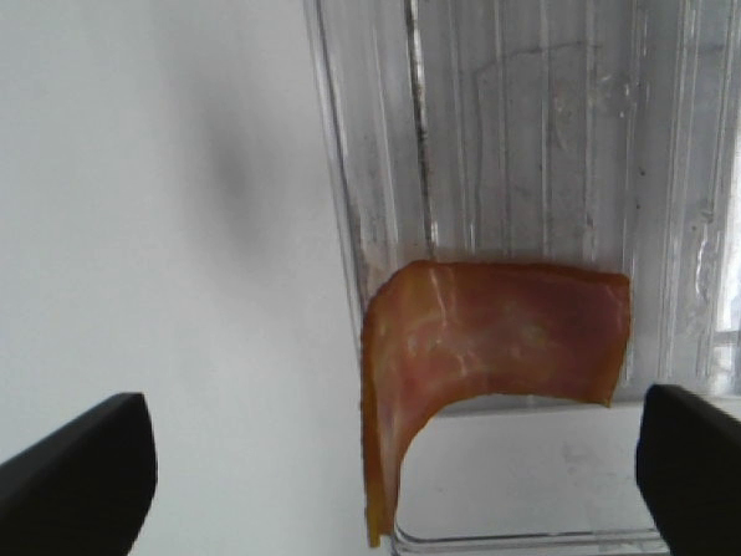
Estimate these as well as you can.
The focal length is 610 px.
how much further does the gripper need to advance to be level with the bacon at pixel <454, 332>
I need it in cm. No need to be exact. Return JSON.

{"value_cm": 6}

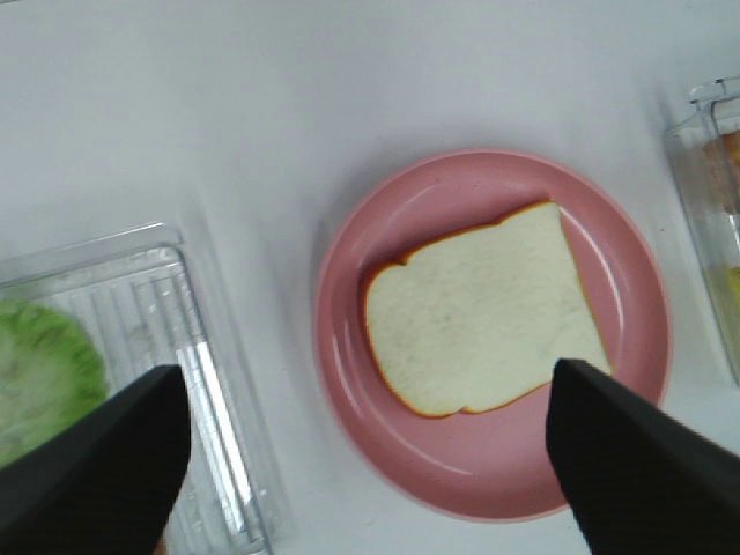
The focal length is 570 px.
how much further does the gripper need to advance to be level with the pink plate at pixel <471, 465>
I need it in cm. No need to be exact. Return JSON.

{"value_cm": 17}

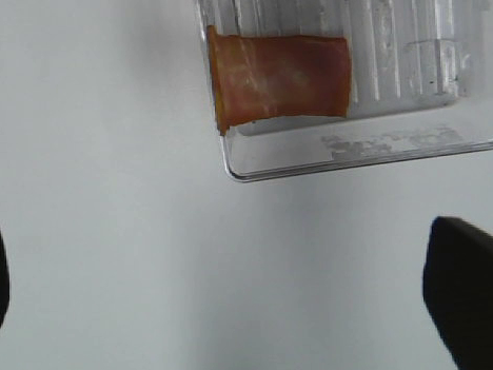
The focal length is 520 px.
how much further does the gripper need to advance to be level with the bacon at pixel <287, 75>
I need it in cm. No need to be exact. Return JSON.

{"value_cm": 16}

